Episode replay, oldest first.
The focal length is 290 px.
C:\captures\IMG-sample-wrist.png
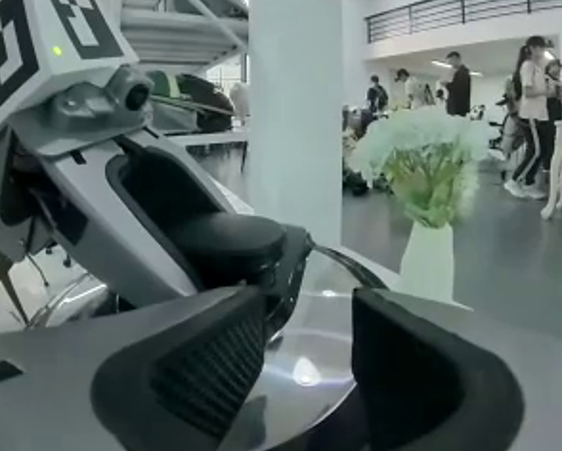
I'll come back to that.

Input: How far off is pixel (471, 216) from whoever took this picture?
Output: 2175 millimeters
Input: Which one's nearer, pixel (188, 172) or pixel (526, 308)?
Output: pixel (188, 172)
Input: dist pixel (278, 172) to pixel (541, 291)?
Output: 1498 millimeters
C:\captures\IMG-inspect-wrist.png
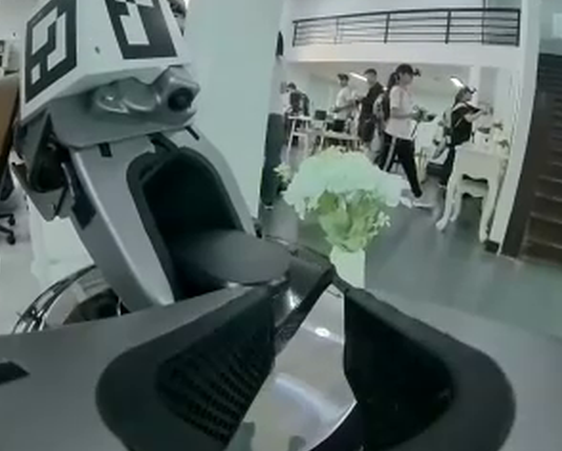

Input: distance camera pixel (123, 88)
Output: 136 millimeters
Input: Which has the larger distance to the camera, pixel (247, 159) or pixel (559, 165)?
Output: pixel (559, 165)
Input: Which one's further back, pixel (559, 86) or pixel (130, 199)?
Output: pixel (559, 86)
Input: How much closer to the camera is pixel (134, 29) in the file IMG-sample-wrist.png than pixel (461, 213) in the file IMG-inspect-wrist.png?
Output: 1985 millimeters
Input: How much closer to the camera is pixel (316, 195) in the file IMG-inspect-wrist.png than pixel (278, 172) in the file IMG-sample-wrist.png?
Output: 538 millimeters
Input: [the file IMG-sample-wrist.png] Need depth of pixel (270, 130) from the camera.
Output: 866 millimeters
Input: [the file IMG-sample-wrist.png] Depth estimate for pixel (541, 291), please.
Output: 1214 millimeters
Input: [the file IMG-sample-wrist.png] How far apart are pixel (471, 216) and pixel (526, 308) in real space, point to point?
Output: 1204 millimeters
